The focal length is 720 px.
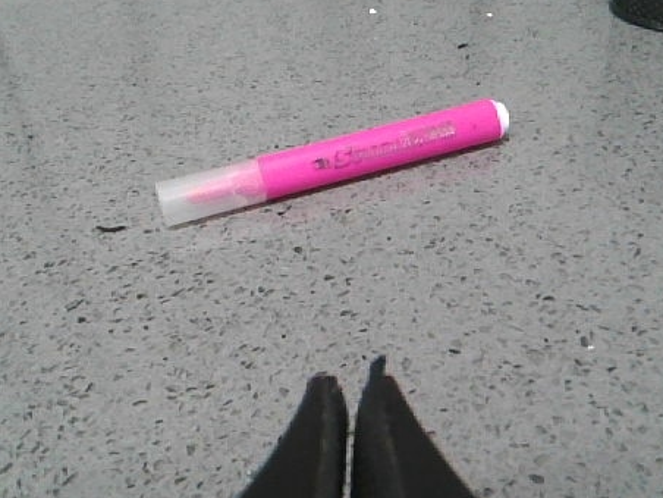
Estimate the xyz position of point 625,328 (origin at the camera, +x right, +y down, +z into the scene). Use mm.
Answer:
(76, 21, 187)

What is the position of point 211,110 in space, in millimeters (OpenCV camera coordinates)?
(-52, -61, 315)

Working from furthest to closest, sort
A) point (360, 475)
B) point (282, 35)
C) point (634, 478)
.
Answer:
point (282, 35)
point (634, 478)
point (360, 475)

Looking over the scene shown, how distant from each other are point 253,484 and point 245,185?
0.171 metres

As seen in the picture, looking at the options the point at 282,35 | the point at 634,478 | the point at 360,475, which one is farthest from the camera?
the point at 282,35

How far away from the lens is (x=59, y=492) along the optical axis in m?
0.163

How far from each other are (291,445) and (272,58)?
0.976 ft

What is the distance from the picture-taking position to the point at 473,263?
0.214 m

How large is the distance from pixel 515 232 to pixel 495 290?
2.9cm

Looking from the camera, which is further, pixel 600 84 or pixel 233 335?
pixel 600 84

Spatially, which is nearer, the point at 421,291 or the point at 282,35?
the point at 421,291

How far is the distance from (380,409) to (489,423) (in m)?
0.081

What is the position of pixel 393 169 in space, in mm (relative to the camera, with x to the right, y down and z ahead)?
(23, -29, 262)

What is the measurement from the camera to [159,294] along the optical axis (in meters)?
0.215

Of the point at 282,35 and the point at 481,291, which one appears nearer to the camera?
the point at 481,291

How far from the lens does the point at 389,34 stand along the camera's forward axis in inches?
14.65

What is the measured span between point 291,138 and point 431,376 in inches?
5.47

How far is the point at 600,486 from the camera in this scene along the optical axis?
0.498ft

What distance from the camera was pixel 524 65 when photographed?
326 millimetres

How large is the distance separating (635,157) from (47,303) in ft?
0.660

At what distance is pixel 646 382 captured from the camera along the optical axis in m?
0.172

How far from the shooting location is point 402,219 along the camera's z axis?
236mm

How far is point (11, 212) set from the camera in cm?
26.0
